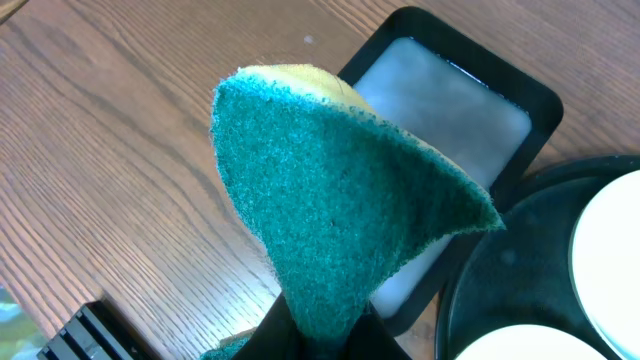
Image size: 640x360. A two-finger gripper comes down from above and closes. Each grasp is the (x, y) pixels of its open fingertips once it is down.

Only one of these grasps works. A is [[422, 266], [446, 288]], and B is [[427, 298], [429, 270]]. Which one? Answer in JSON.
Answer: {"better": "A", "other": "too_narrow"}

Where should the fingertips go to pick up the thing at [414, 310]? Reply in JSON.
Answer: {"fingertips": [[415, 269], [445, 294]]}

